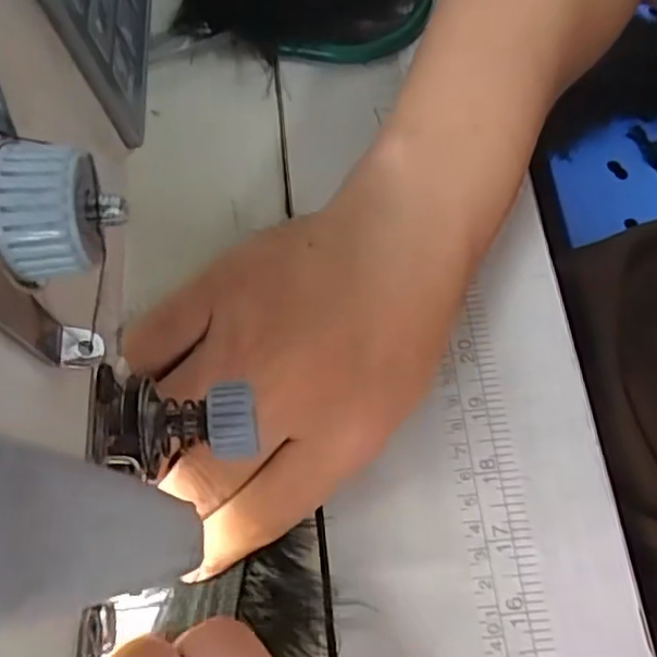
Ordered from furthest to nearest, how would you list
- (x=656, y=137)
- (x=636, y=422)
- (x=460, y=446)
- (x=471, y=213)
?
1. (x=656, y=137)
2. (x=636, y=422)
3. (x=460, y=446)
4. (x=471, y=213)

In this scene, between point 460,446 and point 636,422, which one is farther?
point 636,422

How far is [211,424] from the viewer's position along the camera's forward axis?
155 mm

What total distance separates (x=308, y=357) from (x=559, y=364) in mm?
135

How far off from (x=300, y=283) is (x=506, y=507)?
0.425 feet

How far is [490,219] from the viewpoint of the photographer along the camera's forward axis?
24.6 cm

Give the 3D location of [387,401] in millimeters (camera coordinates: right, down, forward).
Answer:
(18, 22, 213)

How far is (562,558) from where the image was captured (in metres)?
0.264

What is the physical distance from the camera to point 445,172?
233mm

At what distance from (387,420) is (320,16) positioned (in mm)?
225

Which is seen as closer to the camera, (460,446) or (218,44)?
(460,446)

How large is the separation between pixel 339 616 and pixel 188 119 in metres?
0.240

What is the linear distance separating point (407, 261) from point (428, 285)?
12 millimetres

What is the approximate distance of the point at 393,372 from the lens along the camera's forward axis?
0.215 metres

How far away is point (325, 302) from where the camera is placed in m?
0.212

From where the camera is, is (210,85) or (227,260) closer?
(227,260)

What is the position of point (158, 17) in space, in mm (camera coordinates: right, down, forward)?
(-86, -157, 315)

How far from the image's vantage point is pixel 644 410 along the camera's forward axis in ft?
1.321

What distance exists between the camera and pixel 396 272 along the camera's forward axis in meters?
0.224

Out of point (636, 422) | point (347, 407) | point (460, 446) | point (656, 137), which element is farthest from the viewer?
point (656, 137)

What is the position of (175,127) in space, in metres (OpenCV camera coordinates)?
(-0.079, -0.104, 0.327)

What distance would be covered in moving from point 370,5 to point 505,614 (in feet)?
0.953

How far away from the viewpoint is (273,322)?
207 mm
